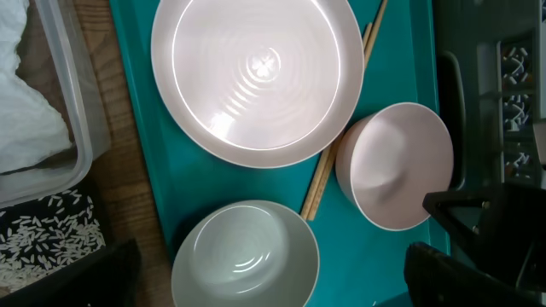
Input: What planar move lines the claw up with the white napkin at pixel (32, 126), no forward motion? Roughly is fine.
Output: 18 cm left and 0 cm up to line up with the white napkin.
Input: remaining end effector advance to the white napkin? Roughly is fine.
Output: That'd be 12 cm.
